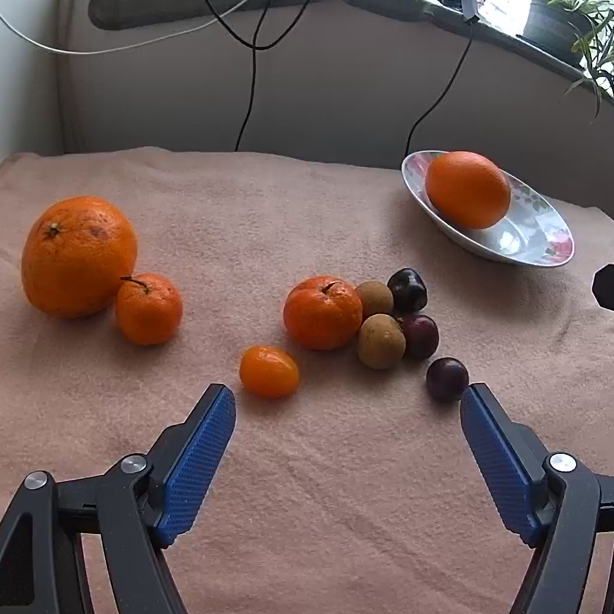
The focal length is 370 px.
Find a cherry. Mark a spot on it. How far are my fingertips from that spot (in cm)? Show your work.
Where the fingertips would meet: pixel (347, 386), depth ≈ 13.1 cm
Cherry: pixel (446, 380), depth ≈ 18.3 cm
Forward = object depth − fingertip depth = 18.3 − 13.1 = 5.2 cm
Right of the fingertips ≈ 5.1 cm
Down from the fingertips ≈ 1.2 cm
Total distance = √(forward² + right² + down²) = √(5.2² + 5.1² + 1.2²) = 7.4 cm
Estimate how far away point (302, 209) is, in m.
0.28
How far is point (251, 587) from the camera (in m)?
0.10
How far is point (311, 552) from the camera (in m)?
0.12
